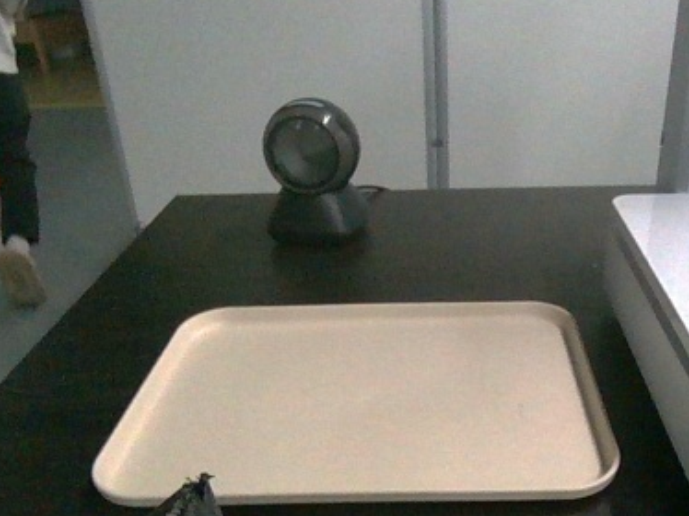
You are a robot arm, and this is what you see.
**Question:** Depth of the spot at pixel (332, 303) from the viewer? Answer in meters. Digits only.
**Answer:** 0.63

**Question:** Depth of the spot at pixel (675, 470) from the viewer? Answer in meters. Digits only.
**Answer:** 0.39

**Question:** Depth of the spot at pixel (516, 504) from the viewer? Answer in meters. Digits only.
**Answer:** 0.39

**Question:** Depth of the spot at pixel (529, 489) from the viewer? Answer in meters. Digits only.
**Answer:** 0.38

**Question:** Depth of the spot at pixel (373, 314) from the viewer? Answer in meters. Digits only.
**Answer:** 0.60

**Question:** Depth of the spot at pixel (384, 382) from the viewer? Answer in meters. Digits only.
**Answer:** 0.51

